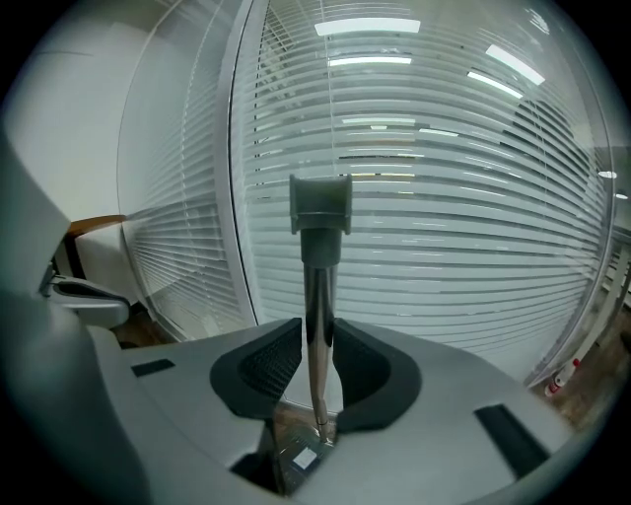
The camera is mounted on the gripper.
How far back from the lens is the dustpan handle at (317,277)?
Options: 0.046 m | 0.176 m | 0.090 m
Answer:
0.090 m
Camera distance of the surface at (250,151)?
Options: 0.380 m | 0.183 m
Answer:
0.183 m
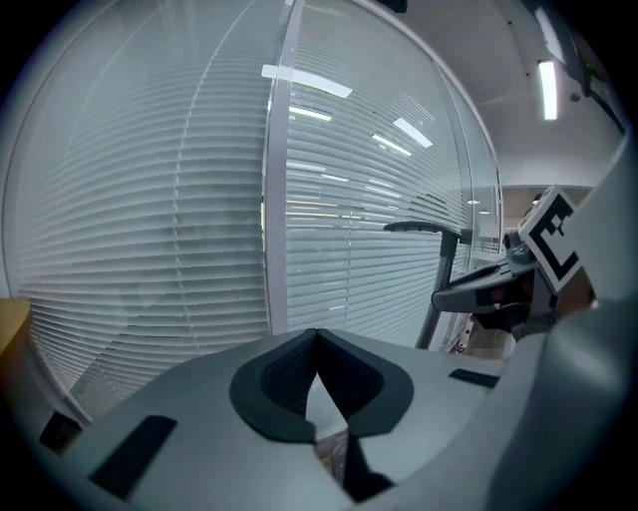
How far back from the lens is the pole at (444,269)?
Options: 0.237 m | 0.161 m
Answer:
0.161 m
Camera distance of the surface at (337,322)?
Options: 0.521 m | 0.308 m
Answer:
0.308 m
